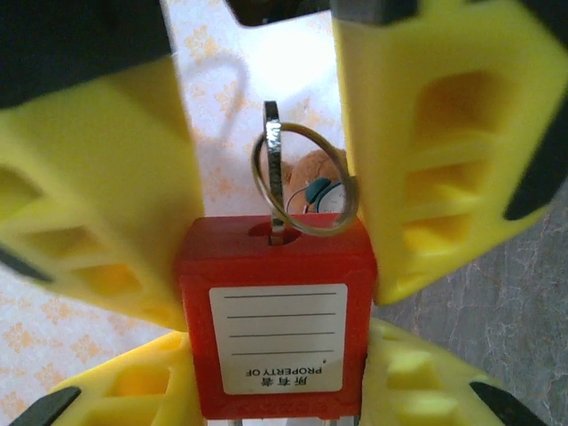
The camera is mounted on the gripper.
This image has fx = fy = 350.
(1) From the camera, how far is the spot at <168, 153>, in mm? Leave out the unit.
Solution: 69
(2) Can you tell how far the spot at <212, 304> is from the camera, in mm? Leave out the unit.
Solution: 68
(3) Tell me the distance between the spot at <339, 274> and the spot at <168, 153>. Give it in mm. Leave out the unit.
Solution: 41
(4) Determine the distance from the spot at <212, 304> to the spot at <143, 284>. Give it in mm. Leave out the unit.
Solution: 13
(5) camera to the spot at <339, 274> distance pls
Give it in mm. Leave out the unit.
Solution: 65
